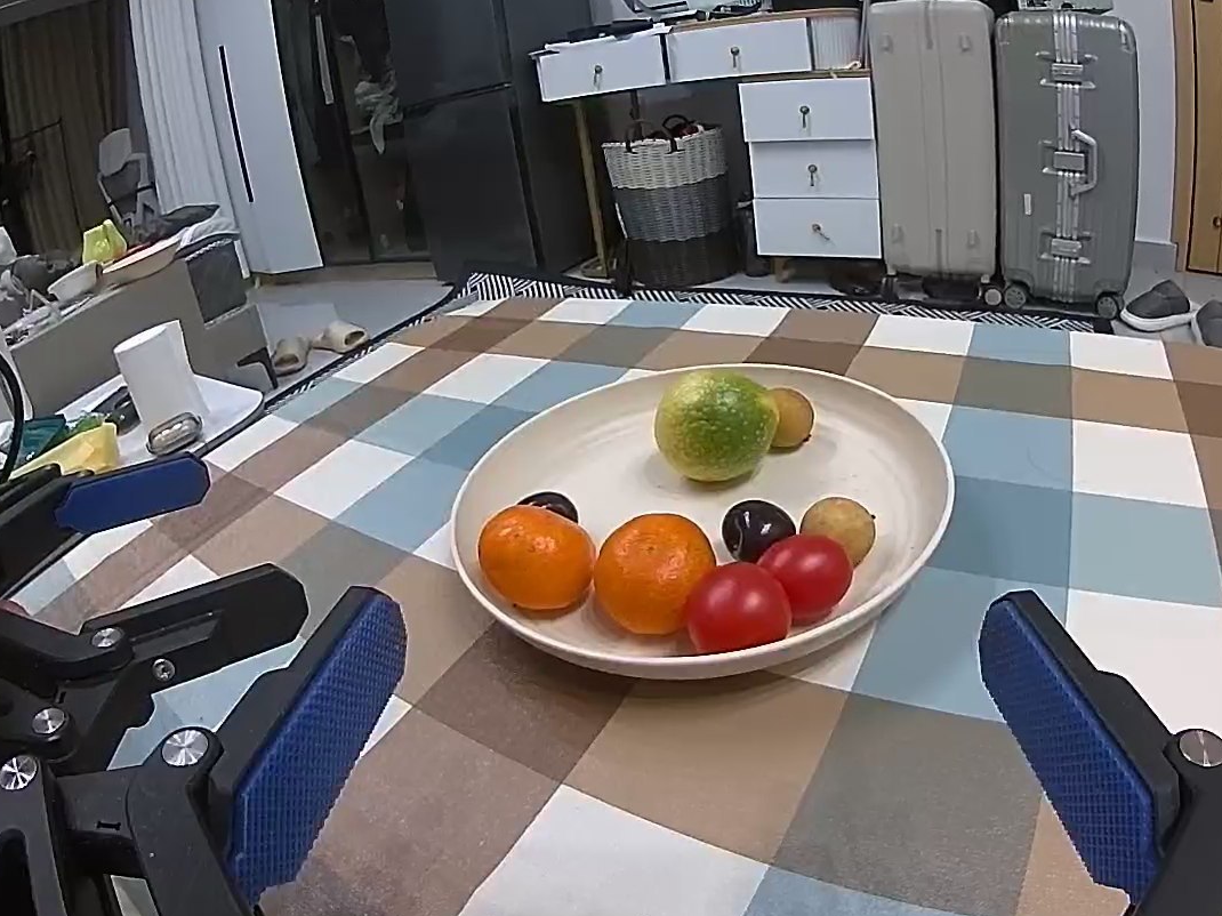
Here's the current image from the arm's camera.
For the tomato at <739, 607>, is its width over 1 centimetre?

yes

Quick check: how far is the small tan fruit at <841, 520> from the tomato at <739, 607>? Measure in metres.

It comes to 0.059 metres.

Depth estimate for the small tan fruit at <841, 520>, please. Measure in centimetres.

Maybe 23.9 centimetres.

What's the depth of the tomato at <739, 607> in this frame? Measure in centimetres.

Estimated at 19.8 centimetres.

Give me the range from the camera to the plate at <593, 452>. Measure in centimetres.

Somewhere near 33.8 centimetres.

